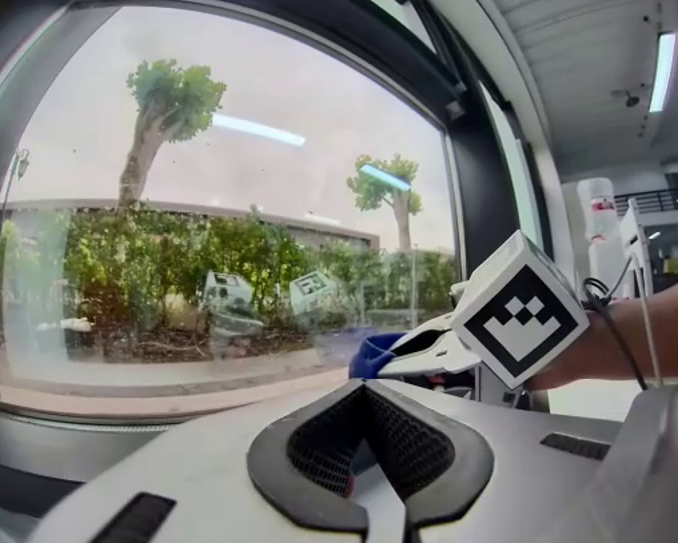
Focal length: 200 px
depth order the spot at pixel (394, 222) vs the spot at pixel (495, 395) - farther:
spot at pixel (394, 222)
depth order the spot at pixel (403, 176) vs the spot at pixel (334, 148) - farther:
spot at pixel (403, 176)
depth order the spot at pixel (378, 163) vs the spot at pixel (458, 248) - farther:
spot at pixel (458, 248)
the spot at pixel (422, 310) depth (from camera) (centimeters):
37.8
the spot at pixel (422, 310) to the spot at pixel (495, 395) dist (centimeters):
28.6
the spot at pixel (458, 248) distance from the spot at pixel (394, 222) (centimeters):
20.0
